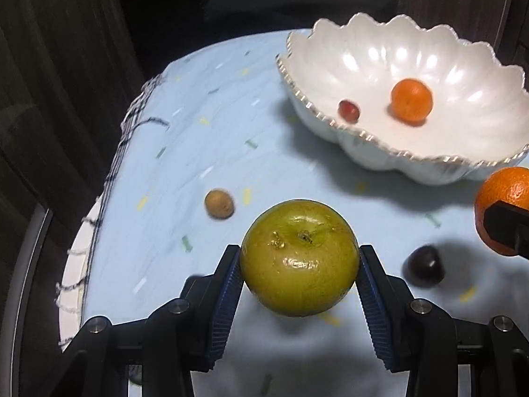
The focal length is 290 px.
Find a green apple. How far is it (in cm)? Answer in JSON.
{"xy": [301, 253], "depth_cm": 9.6}
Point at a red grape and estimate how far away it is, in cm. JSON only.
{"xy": [348, 109], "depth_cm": 27.7}
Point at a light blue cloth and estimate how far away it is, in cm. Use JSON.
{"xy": [298, 392], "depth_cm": 13.6}
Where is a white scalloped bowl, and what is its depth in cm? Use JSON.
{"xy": [483, 124], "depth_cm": 27.1}
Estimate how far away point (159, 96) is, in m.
0.332
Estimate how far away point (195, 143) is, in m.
0.278
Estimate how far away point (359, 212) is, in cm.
22.1
